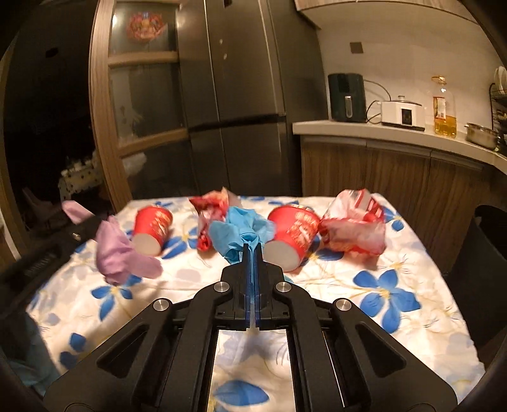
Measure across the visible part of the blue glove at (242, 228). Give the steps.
True span ≈ 4.7 cm
Endpoints: (214, 248), (261, 216)
Apparent span = sqrt((261 - 214)^2 + (248 - 216)^2) = 57 px
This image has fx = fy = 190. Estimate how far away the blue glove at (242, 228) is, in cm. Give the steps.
Distance from the camera = focal length * true span / apparent span = 190 * 4.7 / 57 = 15.7 cm
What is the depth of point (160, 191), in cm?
123.2
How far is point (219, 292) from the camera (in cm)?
7.7
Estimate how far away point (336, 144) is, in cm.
75.4
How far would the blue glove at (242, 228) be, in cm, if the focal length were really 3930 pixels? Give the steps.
Distance from the camera = focal length * true span / apparent span = 3930 * 4.7 / 57 = 324.1 cm
